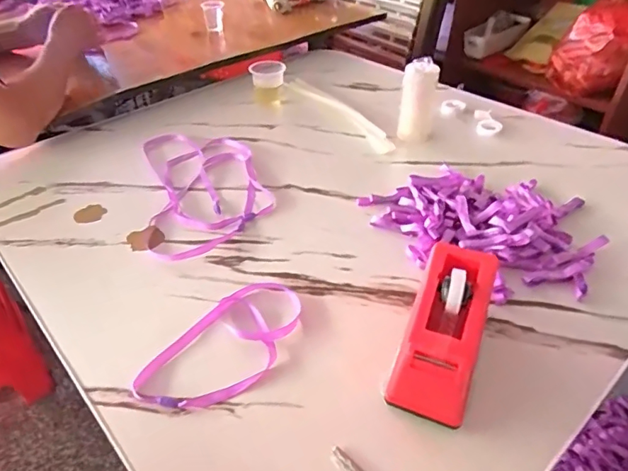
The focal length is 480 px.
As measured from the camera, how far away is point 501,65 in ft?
6.136

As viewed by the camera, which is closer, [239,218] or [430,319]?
[430,319]

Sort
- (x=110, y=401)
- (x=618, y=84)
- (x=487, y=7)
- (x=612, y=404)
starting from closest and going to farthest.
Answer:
(x=110, y=401)
(x=612, y=404)
(x=618, y=84)
(x=487, y=7)

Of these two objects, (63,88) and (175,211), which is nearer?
(175,211)

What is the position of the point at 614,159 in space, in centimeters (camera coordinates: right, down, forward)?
(42.6, -10.8, 72.9)

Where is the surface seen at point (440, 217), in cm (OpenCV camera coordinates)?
(14.8, -2.2, 58.6)

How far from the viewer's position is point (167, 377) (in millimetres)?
419

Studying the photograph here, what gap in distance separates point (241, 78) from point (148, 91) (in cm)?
19.3

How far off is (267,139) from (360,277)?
0.346 m

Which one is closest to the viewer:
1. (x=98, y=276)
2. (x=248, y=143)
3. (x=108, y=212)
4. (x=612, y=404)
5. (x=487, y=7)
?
(x=98, y=276)

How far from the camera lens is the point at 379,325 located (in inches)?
18.74

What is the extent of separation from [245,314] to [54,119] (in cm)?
55.7

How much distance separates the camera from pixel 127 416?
389 millimetres

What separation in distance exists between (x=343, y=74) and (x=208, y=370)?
32.24 inches

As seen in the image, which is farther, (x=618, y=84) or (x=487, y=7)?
(x=487, y=7)

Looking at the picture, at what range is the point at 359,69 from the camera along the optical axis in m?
1.102

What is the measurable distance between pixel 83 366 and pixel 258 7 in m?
1.154

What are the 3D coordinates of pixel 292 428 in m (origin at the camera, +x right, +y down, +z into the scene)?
(-0.018, 0.155, 0.387)

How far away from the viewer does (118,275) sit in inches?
21.67

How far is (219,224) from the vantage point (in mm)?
583

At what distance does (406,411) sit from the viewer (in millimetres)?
395

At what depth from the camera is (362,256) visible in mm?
556

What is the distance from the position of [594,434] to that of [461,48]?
5.052ft
